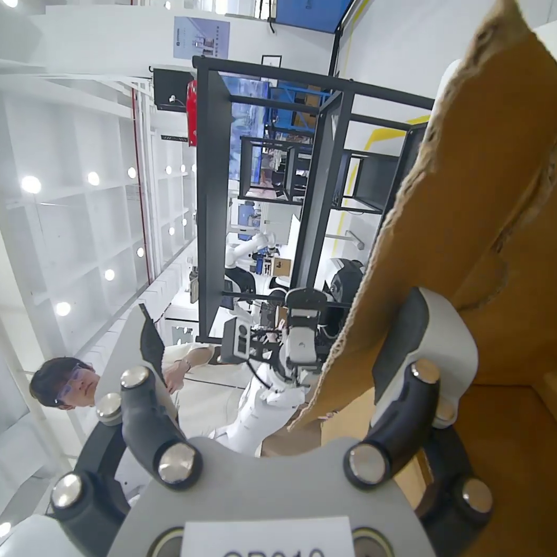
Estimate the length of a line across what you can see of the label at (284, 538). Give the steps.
Physical span: about 3.8 cm
Edges: (182, 542), (352, 536)
Apparent span = sqrt((352 - 182)^2 + (542 - 536)^2) = 170 px
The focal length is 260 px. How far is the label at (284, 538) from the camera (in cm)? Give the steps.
Depth = focal length * physical span / apparent span = 260 * 3.8 / 170 = 5.8 cm
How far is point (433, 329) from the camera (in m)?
0.077
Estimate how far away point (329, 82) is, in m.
0.568
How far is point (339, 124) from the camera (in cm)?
62.3
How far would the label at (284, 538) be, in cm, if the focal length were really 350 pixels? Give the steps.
Depth = focal length * physical span / apparent span = 350 * 3.8 / 170 = 7.8 cm
